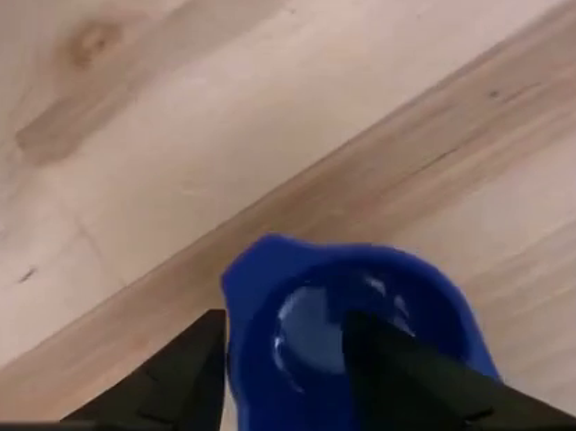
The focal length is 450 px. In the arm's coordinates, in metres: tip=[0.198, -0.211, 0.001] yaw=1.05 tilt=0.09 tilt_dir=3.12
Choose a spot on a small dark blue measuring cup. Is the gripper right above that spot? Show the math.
Small dark blue measuring cup: pixel (310, 353)
Going straight down, the gripper lands at: (283, 330)
Gap right in the image ≈ 0.006 m
Gap up in the image ≈ -0.005 m
Image right, in the arm's axes = (cos(yaw), sin(yaw)) = (cos(1.05), sin(1.05)) = (0.498, 0.867)
Image up, in the arm's axes = (-sin(yaw), cos(yaw)) = (-0.867, 0.498)
Move = gap right × image right + gap up × image up = 0.006 × (0.498, 0.867) + (-0.005) × (-0.867, 0.498) = (0.007, 0.003) m
Target = tip + move = (0.198, -0.211) + (0.007, 0.003) = (0.205, -0.208) m
Distance to move = √(0.007² + 0.003²) = 0.008 m
Lined up (within 0.02 m)? 0.008 < 0.02, so yes
